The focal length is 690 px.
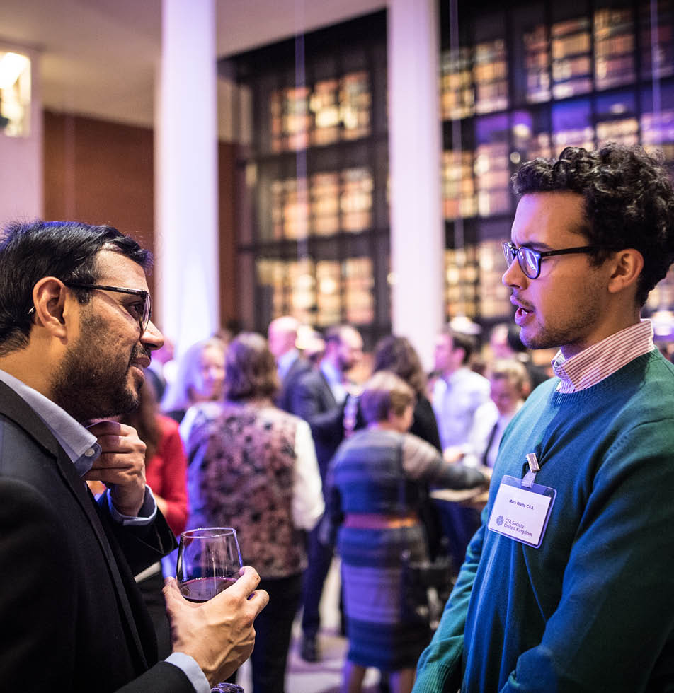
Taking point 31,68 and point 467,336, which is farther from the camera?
point 31,68

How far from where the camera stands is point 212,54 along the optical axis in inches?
245

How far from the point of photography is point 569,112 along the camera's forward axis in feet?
29.4

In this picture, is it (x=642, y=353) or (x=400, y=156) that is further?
(x=400, y=156)

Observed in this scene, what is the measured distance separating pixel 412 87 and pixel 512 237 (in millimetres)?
7706

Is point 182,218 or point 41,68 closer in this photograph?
point 182,218

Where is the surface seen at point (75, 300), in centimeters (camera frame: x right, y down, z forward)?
(-42, -7, 109)

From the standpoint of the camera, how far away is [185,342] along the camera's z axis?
5672mm

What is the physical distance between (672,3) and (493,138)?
8.43 ft

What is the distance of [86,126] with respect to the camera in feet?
37.3

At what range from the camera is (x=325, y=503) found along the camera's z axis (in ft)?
15.2

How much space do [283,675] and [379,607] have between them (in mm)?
449

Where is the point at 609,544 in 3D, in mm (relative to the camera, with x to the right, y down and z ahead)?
(405, 295, 1021)

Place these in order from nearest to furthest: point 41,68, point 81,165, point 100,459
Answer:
point 100,459
point 41,68
point 81,165

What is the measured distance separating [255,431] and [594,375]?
176 cm

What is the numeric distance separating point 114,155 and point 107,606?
1185 centimetres

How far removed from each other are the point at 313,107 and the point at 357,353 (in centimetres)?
693

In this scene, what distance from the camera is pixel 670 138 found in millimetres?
8219

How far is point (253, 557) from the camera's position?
8.80 ft

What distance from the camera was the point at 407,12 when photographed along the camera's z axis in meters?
8.41

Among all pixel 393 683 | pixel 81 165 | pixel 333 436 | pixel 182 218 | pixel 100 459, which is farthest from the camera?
pixel 81 165

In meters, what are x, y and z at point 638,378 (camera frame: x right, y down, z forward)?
(0.51, 0.05, 1.15)

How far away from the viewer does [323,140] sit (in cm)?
1108
